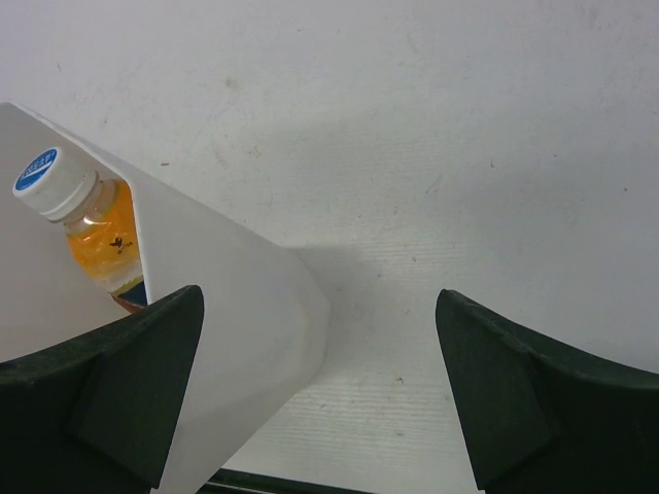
How far does the capped bottle @ (x=72, y=211) lie from the point of view of this shot? Roughly is fine. Reply in plain English. The range from the camera to the capped bottle @ (x=72, y=211) is 20 cm.
Find the real distance, not the image one, between the capped bottle @ (x=72, y=211) and the point at (x=81, y=368). Roughly is fine. Reply in plain English. The straight-line distance between the capped bottle @ (x=72, y=211) and the point at (x=81, y=368) is 16 cm.
Between the point at (x=55, y=401) and the point at (x=435, y=391), which is further from where the shot was taken? Reply in plain English. Of the point at (x=435, y=391) and the point at (x=55, y=401), the more distant from the viewpoint is the point at (x=435, y=391).
